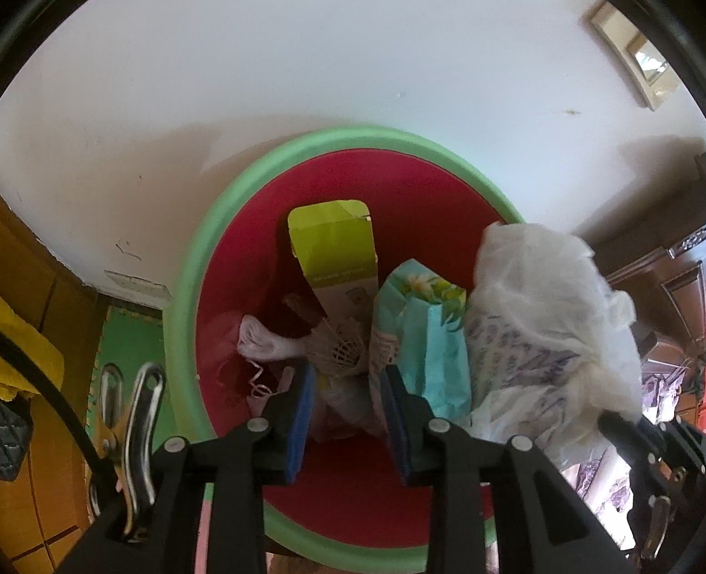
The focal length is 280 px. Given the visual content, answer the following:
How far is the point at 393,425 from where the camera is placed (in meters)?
0.09

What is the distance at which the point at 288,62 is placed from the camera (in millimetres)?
121

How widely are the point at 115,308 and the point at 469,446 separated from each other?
1.08m

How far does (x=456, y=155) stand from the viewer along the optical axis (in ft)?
0.54

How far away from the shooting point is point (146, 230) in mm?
291

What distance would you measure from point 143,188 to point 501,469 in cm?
34.8

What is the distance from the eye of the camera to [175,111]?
0.474 feet

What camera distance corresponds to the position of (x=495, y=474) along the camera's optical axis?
60 millimetres

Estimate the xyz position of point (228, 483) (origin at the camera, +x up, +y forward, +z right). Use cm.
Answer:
(-4.7, 4.9, -3.0)

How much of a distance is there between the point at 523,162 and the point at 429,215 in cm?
8.7

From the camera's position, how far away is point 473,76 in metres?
0.12

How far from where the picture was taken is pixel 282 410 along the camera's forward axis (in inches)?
3.30

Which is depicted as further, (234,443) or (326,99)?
(326,99)

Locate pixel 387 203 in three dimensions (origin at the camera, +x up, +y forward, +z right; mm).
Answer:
(57, 183, 23)

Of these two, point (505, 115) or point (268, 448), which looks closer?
point (268, 448)

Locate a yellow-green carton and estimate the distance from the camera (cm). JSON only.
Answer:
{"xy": [334, 249], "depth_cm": 16.7}

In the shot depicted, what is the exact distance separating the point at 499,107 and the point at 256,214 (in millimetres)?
163

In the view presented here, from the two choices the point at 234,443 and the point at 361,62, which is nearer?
the point at 234,443

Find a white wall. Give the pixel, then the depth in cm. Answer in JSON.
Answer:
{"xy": [311, 72], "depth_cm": 12.8}

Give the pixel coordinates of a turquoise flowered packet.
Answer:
[429, 317]
